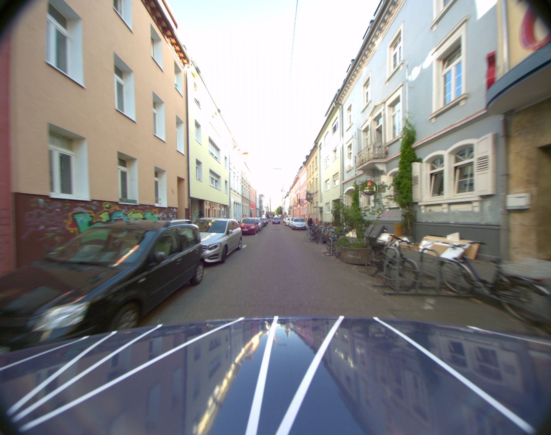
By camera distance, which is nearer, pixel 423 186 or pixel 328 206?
pixel 423 186

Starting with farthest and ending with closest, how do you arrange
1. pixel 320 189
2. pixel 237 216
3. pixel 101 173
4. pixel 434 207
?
pixel 237 216 → pixel 320 189 → pixel 434 207 → pixel 101 173

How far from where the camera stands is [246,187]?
124 ft

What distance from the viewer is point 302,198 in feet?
146

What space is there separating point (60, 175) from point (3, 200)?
6.03ft

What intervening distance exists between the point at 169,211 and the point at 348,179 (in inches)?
536

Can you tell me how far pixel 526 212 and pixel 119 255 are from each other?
30.0 feet

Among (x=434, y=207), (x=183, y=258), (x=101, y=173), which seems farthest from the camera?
(x=434, y=207)

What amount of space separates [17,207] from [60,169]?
6.57ft

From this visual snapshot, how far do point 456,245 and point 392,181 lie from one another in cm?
503

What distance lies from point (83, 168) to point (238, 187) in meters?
24.7

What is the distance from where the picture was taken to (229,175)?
23.4 metres

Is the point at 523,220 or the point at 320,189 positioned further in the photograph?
the point at 320,189

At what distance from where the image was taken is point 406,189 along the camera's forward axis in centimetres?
847

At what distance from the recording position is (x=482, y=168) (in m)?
5.72

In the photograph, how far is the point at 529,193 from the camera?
4.66m

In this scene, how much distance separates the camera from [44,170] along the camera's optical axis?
4.66 meters

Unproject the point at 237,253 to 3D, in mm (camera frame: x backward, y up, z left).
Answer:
(-9214, -1624, 1846)

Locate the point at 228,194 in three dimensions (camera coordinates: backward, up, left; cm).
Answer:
(-2234, 295, 559)

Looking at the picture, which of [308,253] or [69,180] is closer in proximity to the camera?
[69,180]

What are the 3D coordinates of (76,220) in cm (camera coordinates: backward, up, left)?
(-535, -3, 553)

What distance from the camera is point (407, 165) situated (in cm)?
857

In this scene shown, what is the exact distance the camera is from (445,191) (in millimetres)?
6976
